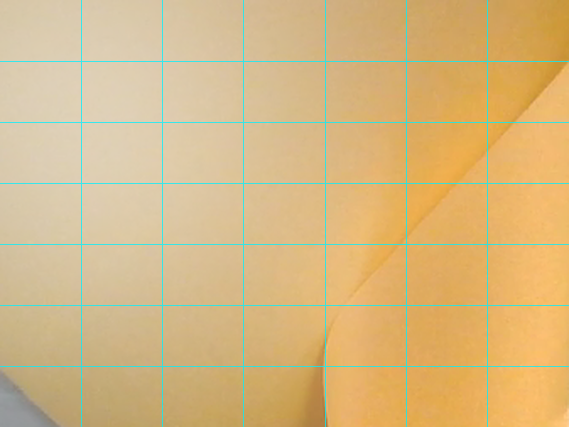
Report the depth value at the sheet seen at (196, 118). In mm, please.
82

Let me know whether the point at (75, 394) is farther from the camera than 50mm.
Yes.

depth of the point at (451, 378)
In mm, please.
98

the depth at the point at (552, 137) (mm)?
112

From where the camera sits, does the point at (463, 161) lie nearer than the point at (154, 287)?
No.

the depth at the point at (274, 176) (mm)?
87

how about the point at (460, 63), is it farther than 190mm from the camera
No.

